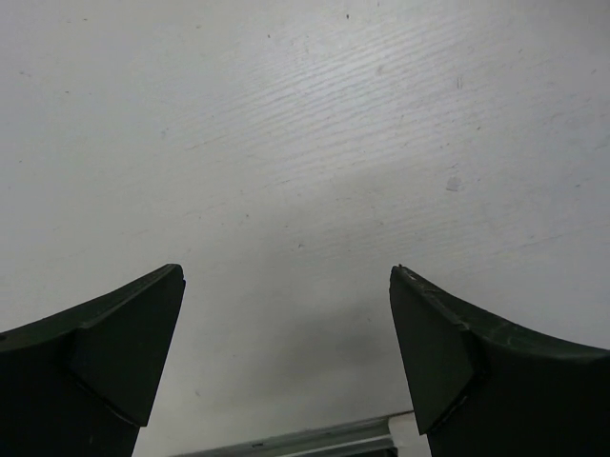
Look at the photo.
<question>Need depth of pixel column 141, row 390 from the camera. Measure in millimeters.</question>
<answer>113 millimeters.</answer>
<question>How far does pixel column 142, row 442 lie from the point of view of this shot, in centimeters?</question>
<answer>29.7 centimeters.</answer>
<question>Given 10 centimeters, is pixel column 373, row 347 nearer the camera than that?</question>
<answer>No.</answer>
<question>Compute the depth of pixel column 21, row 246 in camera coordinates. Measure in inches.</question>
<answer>11.4 inches.</answer>
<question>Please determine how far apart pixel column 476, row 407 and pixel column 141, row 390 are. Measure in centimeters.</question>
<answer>9.3 centimeters.</answer>
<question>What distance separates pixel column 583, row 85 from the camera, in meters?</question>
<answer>0.216 meters.</answer>
